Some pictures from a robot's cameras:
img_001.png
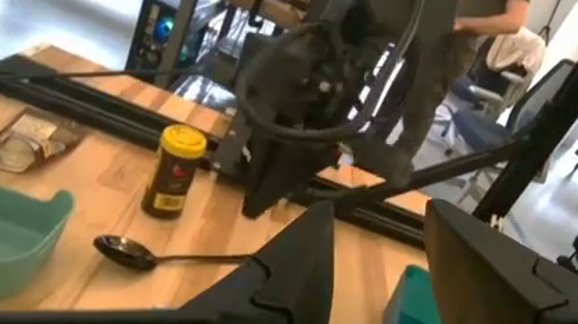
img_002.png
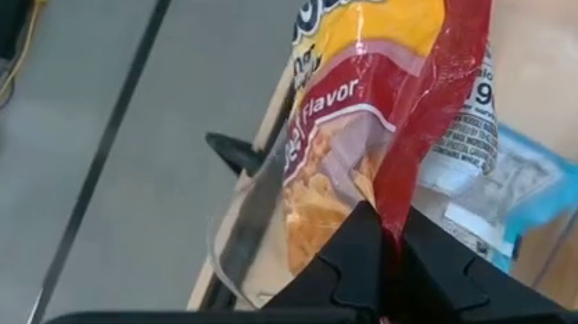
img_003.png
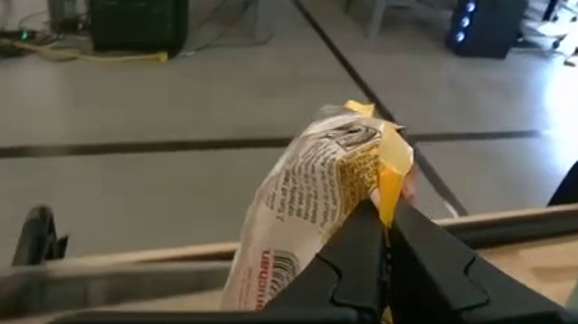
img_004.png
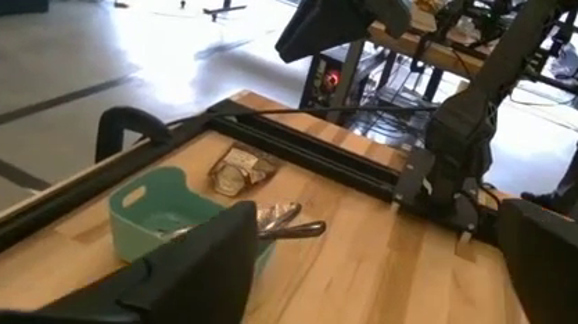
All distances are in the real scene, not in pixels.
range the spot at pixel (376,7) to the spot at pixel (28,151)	2.034 metres
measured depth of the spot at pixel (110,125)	0.628 metres
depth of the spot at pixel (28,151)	2.007 metres
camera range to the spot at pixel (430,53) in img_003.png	3.350 metres
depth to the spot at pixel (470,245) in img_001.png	0.076 metres
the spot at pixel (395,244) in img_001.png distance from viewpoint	0.695 metres
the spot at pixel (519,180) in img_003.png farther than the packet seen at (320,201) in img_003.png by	1.952 metres
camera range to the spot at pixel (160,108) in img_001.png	0.756 metres
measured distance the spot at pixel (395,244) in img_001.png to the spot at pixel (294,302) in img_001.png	0.665 metres
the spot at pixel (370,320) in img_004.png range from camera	0.451 metres
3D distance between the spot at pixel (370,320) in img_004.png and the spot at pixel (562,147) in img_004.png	3.701 metres
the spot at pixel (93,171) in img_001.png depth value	0.586 metres
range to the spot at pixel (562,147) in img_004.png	3.440 metres
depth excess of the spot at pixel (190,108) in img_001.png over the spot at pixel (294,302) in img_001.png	0.738 metres
